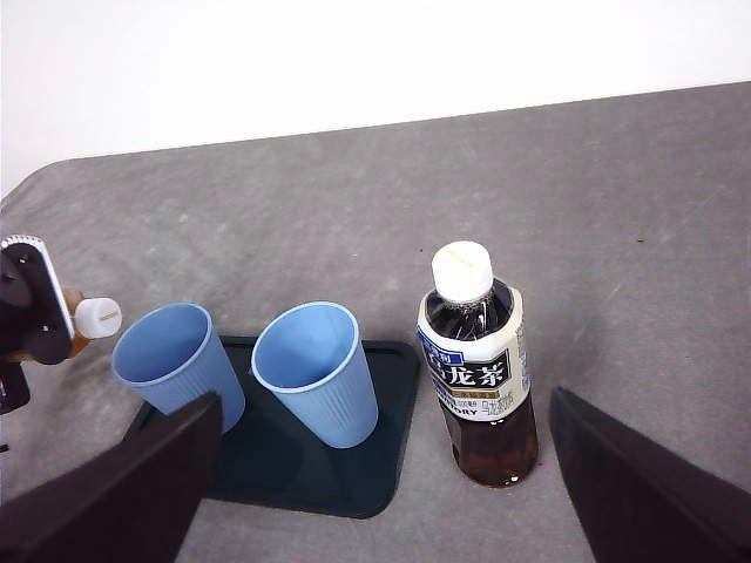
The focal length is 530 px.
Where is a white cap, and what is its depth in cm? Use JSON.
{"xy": [462, 270], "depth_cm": 26.9}
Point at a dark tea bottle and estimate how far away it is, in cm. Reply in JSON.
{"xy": [471, 331], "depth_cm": 28.0}
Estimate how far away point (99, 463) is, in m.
0.09
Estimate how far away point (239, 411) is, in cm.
48.4
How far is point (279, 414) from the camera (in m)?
0.48
